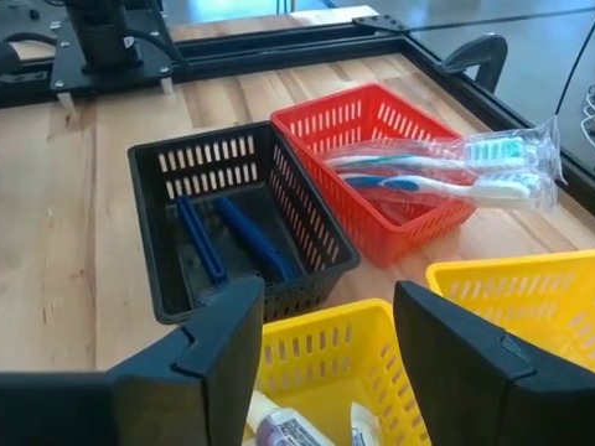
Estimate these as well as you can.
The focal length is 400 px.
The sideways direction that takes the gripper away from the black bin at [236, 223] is right.
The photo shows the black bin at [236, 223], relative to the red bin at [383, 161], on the left.
